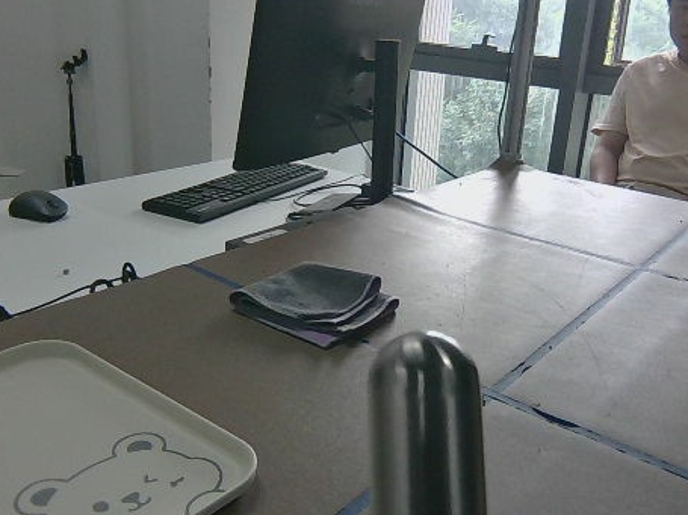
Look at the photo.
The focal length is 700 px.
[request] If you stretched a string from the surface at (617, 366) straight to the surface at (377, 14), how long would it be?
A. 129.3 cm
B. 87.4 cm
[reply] B.
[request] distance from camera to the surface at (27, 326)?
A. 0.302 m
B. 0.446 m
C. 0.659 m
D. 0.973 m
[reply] C.
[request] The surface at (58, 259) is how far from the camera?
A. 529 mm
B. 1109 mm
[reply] B.
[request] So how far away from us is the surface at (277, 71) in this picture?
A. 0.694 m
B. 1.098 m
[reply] B.
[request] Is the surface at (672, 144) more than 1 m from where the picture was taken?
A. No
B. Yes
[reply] B.
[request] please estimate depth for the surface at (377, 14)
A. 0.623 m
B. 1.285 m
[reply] B.
